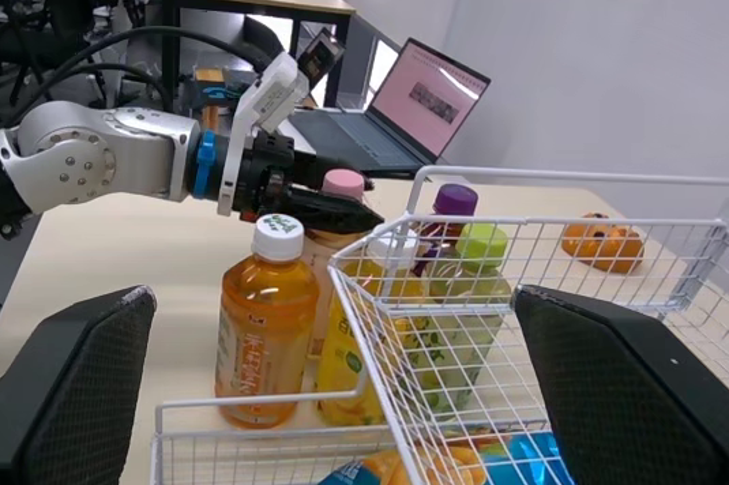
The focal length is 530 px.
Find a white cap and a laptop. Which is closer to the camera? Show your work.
White cap: pixel (277, 240), depth ≈ 33.0 cm
Laptop: pixel (428, 93), depth ≈ 109.9 cm
Compare the depths: 33.0 < 109.9
Answer: white cap
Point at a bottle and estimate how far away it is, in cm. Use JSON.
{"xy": [269, 290], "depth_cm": 34.2}
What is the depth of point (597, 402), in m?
0.076
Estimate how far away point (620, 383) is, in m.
0.071
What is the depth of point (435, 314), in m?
0.334
